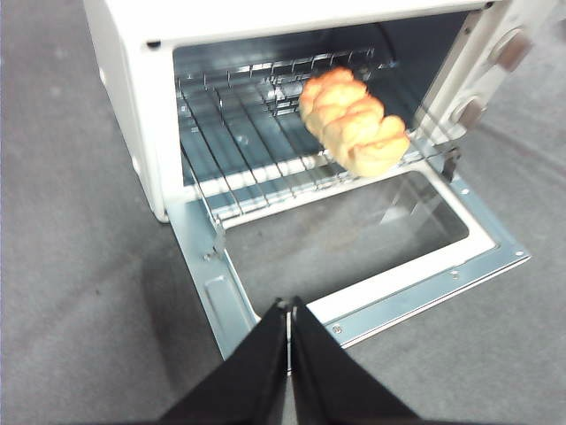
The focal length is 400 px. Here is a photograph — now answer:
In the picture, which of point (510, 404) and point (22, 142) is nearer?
point (510, 404)

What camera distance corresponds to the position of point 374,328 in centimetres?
30.8

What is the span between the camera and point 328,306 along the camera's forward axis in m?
0.315

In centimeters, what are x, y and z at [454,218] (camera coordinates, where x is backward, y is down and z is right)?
(-44.3, 0.6, 18.1)

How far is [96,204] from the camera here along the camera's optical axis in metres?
0.378

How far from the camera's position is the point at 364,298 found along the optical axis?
0.323m

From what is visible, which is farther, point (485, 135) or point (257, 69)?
point (485, 135)

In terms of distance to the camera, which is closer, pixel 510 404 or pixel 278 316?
pixel 278 316

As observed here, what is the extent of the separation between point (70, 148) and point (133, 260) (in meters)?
0.150

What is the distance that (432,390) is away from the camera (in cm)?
33.0

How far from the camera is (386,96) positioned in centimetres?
44.6

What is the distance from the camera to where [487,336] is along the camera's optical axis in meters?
0.367

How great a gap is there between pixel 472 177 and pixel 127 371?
419 millimetres

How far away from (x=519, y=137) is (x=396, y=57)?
0.242 m

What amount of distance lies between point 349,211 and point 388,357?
5.91 inches

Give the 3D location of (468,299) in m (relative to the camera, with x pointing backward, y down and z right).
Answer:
(-0.386, 0.083, 0.171)

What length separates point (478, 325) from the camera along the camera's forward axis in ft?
1.219
